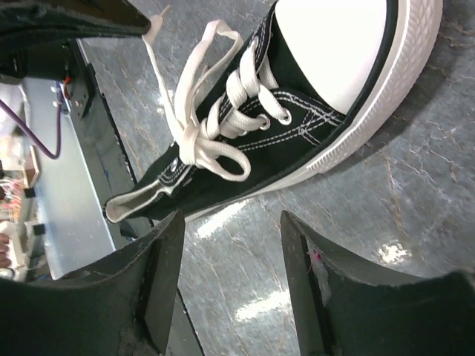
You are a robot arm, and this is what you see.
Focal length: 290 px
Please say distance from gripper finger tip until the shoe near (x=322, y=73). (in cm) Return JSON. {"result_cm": 8.2}
